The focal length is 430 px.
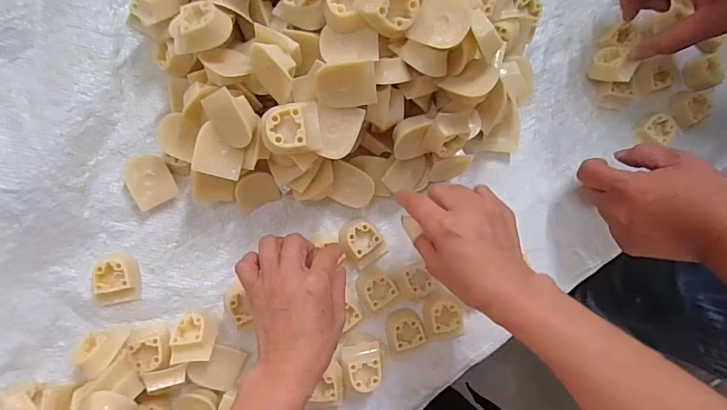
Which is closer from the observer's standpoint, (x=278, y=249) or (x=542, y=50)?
(x=278, y=249)

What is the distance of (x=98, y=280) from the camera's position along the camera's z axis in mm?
386

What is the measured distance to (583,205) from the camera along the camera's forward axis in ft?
1.534

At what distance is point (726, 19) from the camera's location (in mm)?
376

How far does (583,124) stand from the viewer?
476mm

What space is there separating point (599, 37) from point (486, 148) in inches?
7.41

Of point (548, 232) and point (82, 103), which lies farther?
point (548, 232)

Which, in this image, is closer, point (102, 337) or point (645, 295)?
point (102, 337)

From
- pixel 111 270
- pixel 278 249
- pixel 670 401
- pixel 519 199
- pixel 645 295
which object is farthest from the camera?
pixel 645 295

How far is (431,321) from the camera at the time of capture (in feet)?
1.400

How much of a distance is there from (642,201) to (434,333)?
0.728 ft

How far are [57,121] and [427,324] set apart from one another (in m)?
0.394

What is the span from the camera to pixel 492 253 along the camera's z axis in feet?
1.039

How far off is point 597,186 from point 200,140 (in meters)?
0.357

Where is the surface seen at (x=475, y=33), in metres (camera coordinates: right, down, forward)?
(0.084, -0.128, 0.323)

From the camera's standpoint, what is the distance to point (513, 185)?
46.2cm

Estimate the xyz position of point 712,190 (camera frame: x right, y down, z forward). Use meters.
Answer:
(0.288, -0.012, 0.355)

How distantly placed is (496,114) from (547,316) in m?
0.192

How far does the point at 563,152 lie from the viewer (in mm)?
470

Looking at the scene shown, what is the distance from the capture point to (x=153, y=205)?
0.404 m

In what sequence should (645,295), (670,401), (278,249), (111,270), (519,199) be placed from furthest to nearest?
1. (645,295)
2. (519,199)
3. (111,270)
4. (278,249)
5. (670,401)

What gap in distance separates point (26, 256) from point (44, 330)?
0.228ft

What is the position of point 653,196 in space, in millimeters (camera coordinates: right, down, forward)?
(244, -7, 362)
